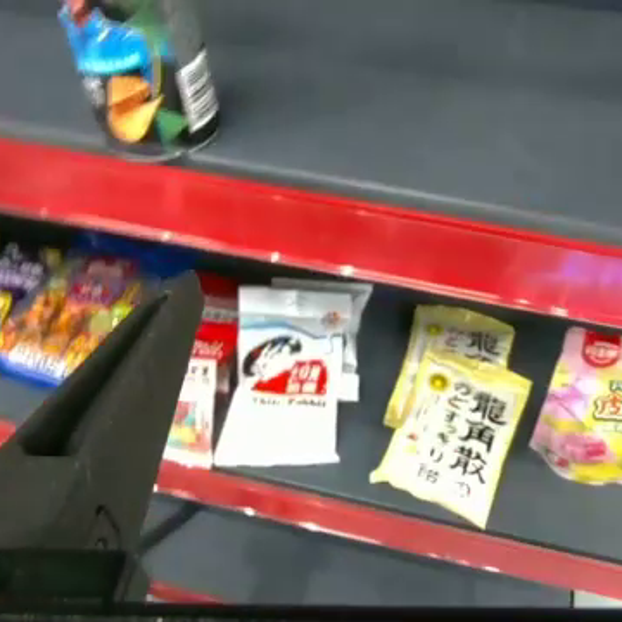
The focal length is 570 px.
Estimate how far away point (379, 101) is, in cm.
35.5
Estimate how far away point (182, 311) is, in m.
0.12
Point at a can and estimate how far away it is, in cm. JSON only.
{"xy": [135, 37], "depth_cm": 24.7}
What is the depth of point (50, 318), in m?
0.72
